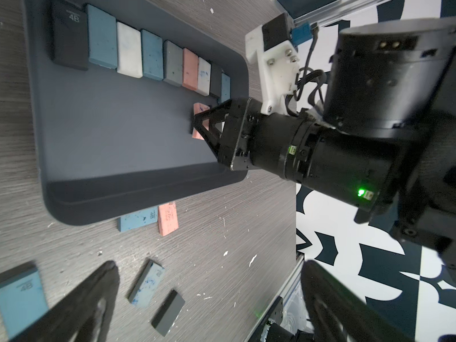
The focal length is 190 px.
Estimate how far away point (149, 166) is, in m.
0.231
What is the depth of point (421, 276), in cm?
50.2
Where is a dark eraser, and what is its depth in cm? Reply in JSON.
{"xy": [71, 38], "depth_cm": 16.1}
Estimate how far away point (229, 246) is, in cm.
36.7
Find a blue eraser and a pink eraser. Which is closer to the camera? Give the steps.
Blue eraser: pixel (103, 40), depth: about 17.9 cm
Pink eraser: pixel (190, 61), depth: about 25.9 cm
Compare the depths: 17.9 < 25.9
Answer: blue eraser
